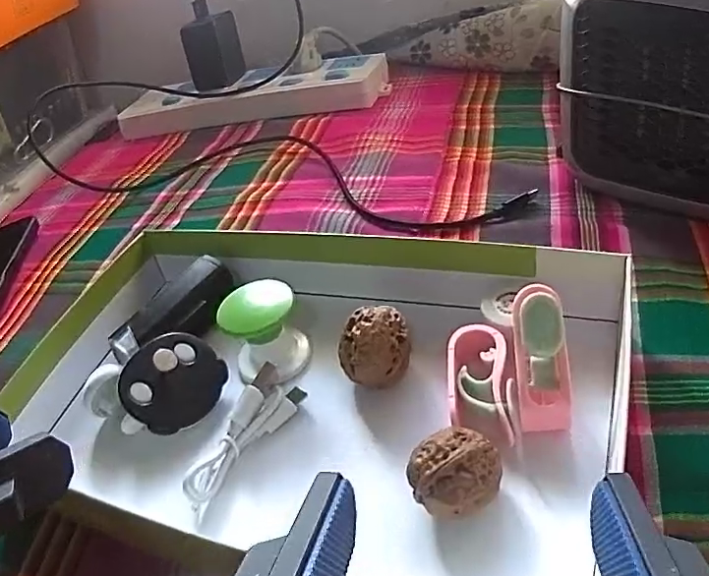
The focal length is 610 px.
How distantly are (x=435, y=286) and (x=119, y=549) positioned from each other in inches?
6.59

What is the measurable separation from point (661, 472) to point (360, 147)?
0.991 ft

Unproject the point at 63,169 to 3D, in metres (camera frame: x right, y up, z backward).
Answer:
(-0.291, 0.119, -0.543)

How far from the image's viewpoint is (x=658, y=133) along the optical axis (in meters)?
0.265

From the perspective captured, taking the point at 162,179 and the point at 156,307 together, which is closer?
the point at 156,307

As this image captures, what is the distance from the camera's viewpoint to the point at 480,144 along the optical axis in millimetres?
391

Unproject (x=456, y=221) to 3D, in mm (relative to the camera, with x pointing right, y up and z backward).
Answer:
(52, 35, -310)

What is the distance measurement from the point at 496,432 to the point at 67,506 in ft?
0.527

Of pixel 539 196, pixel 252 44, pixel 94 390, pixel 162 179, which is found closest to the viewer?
pixel 94 390

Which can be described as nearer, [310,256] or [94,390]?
[94,390]

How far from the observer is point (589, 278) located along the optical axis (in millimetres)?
226

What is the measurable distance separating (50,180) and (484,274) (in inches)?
18.31

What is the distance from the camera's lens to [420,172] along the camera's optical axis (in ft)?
1.221

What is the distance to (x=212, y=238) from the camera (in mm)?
292

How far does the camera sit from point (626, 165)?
0.285 metres

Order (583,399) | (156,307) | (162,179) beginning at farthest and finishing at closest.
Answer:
(162,179)
(156,307)
(583,399)

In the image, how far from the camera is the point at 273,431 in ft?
0.747

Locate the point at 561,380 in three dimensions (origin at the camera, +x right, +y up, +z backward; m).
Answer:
(0.069, -0.031, -0.192)

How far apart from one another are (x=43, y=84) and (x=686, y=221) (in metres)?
0.655

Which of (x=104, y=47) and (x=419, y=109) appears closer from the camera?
(x=419, y=109)

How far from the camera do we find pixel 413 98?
18.97 inches

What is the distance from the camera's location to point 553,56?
0.469 metres

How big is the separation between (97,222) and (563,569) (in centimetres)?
38.4
